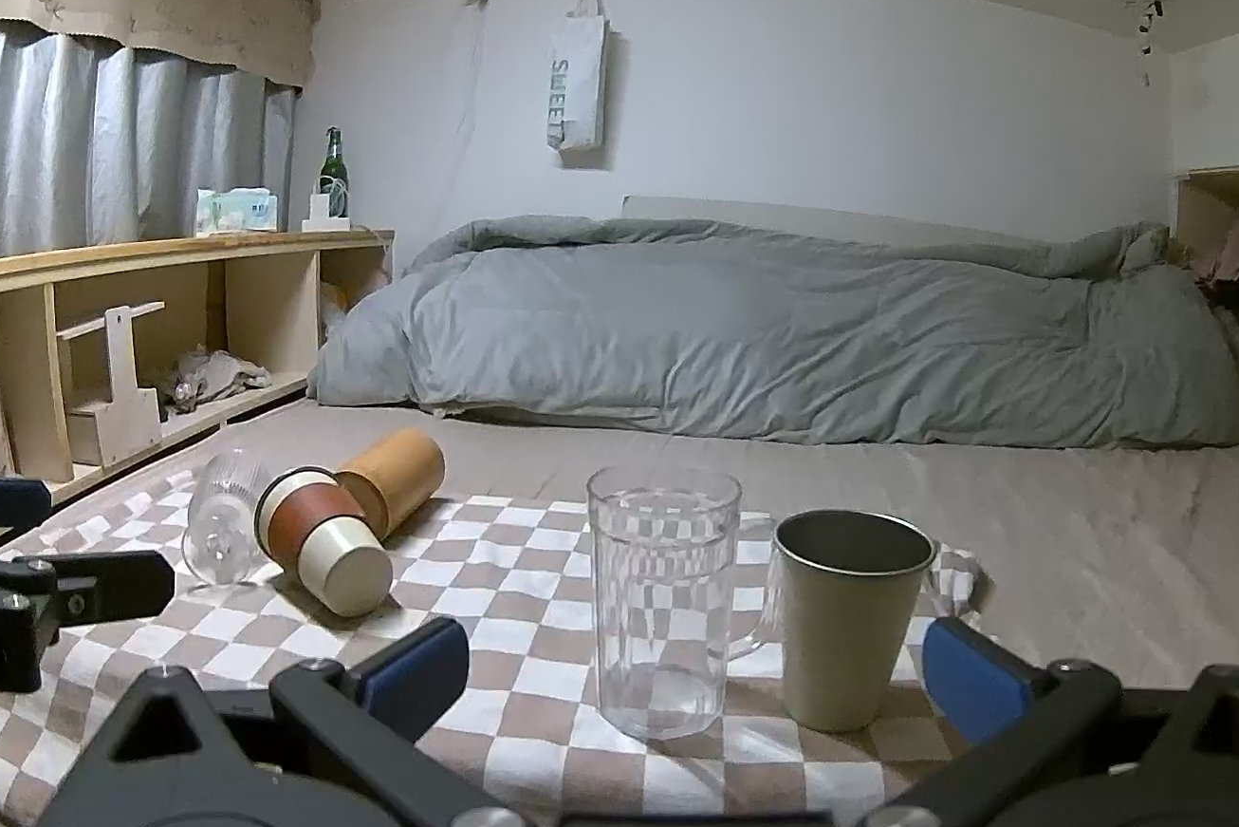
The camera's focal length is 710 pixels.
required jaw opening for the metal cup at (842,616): 6.5 cm
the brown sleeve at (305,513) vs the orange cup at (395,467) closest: The brown sleeve
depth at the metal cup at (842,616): 32.5 cm
